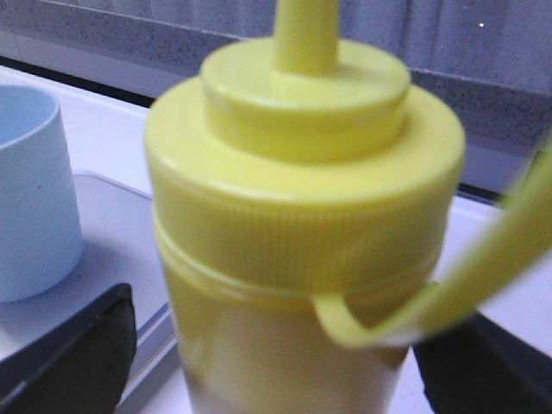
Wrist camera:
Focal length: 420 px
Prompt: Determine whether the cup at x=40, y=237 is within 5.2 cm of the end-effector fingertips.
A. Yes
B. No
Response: B

